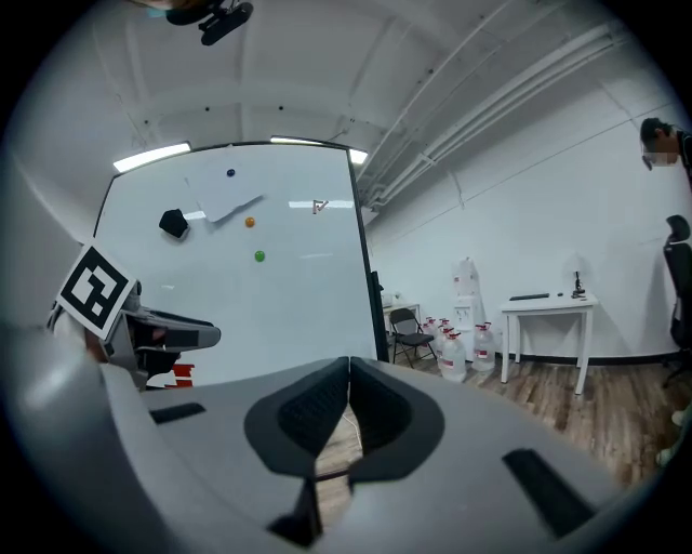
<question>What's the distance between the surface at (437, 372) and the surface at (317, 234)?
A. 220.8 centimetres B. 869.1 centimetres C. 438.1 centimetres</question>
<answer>A.</answer>
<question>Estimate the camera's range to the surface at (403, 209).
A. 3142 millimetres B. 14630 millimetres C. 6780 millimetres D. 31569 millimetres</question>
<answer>A.</answer>
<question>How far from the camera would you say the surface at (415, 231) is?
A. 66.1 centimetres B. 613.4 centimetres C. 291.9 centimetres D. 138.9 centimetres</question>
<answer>C.</answer>
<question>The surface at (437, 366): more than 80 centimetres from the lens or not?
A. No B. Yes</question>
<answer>B.</answer>
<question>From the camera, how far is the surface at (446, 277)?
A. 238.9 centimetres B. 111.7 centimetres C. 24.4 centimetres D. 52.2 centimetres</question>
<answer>A.</answer>
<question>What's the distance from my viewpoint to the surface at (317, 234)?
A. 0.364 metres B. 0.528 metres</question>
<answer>B.</answer>
